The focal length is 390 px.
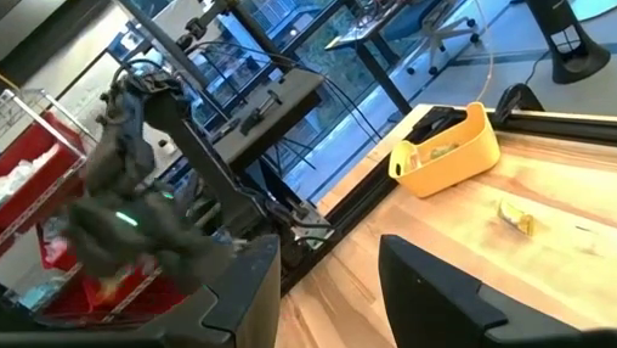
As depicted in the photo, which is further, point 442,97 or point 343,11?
point 343,11

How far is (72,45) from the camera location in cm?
277.3

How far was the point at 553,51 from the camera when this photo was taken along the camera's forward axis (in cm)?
206.2

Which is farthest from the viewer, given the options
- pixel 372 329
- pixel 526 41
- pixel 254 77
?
pixel 254 77

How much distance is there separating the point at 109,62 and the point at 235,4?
5.747 feet

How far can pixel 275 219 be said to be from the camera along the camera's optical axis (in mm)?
644

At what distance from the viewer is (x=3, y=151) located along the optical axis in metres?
2.207

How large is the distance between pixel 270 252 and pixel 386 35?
12.040 ft

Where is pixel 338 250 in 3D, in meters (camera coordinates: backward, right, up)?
(-0.660, 0.049, -0.127)

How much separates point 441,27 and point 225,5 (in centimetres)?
254.8

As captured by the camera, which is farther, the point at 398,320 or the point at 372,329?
the point at 372,329

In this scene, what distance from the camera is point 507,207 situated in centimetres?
46.1

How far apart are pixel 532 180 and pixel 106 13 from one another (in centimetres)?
313.0

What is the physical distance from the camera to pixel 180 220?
16.68 inches

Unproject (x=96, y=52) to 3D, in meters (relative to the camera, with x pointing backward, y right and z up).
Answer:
(-2.821, -1.530, 0.871)

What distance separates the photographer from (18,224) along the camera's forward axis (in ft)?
6.504

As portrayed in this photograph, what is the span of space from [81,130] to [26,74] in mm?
826

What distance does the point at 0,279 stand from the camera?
2.226 metres

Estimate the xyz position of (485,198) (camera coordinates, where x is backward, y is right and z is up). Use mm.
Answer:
(-518, 229, -33)

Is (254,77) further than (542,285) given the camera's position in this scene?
Yes

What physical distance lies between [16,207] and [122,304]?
0.740 m

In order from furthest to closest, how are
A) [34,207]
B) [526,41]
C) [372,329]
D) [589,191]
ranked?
[526,41] → [34,207] → [372,329] → [589,191]

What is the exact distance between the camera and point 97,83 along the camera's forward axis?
2.646 meters
